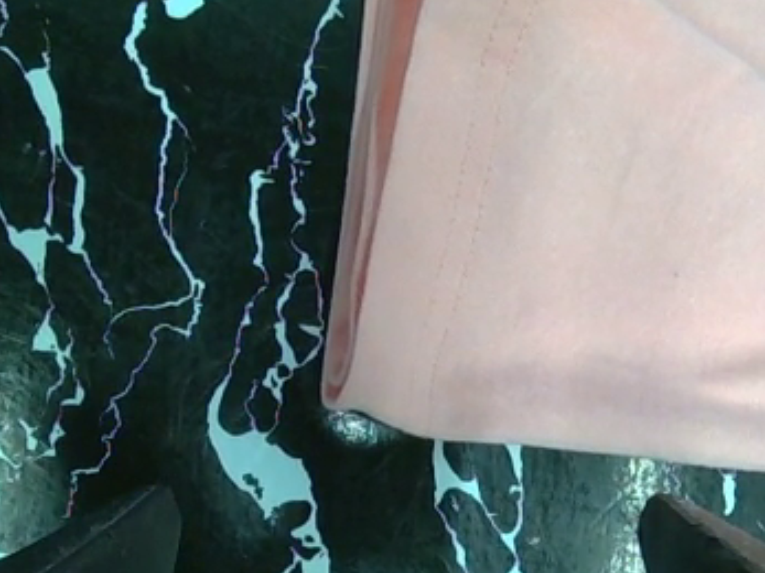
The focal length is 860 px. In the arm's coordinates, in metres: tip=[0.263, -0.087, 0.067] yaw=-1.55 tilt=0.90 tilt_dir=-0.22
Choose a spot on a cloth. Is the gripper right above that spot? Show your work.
Cloth: pixel (737, 161)
Where the gripper would land: (338, 491)
Gap right in the picture ≈ 0.106 m
Gap up in the picture ≈ 0.089 m
Picture right, in the arm's axes = (cos(yaw), sin(yaw)) = (cos(-1.55), sin(-1.55)) = (0.021, -1.000)
Picture up, in the arm's axes = (-sin(yaw), cos(yaw)) = (1.000, 0.021)
Move = gap right × picture right + gap up × picture up = 0.106 × (0.021, -1.000) + 0.089 × (1.000, 0.021) = (0.091, -0.104) m
Goal = tip + move = (0.263, -0.087) + (0.091, -0.104) = (0.354, -0.191) m
Length of the move = √(0.091² + (-0.104)²) = 0.138 m
Lined up (within 0.02 m)? 0.138 ≥ 0.02, so no
